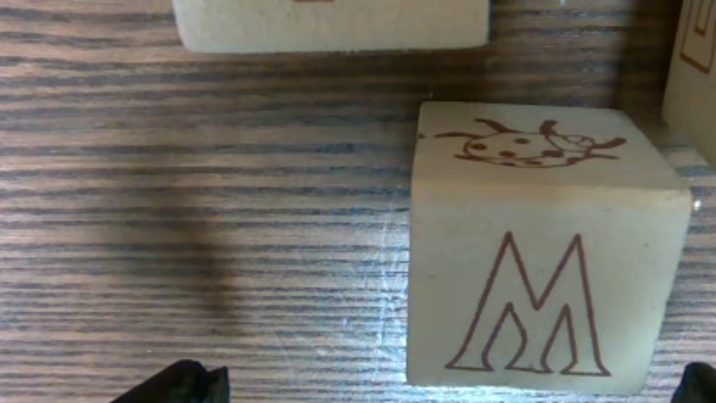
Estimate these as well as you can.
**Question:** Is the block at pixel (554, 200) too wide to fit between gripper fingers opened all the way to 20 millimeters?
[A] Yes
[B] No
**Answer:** [A] Yes

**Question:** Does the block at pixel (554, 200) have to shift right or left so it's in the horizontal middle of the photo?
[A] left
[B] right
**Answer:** [A] left

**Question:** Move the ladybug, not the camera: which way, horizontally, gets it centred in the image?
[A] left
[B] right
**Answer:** [A] left

